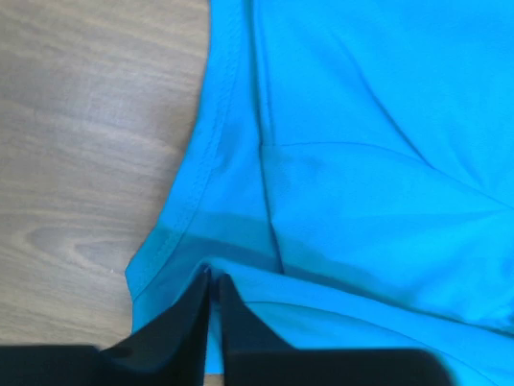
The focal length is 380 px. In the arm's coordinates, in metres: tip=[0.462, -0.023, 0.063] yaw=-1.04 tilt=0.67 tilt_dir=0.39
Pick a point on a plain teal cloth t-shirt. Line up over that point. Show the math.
Plain teal cloth t-shirt: pixel (353, 180)
Going straight down, the gripper lands at: (207, 257)
Gap right in the image ≈ 0.073 m
Gap up in the image ≈ 0.036 m
Image right, in the arm's axes = (cos(yaw), sin(yaw)) = (cos(-1.04), sin(-1.04)) = (0.506, -0.862)
Image up, in the arm's axes = (-sin(yaw), cos(yaw)) = (0.862, 0.506)
Move = gap right × image right + gap up × image up = 0.073 × (0.506, -0.862) + 0.036 × (0.862, 0.506) = (0.068, -0.045) m
Goal = tip + move = (0.462, -0.023) + (0.068, -0.045) = (0.530, -0.068) m
Distance to move = √(0.068² + (-0.045)²) = 0.082 m
Lined up before moving (within 0.02 m)? 0.082 ≥ 0.02, so no
